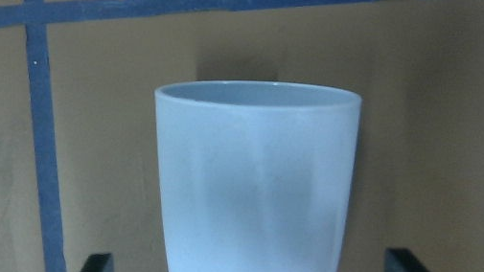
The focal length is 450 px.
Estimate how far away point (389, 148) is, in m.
0.220
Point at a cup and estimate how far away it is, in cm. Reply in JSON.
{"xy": [256, 154], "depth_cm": 15.7}
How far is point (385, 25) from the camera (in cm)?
21.8
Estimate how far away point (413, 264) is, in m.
0.131
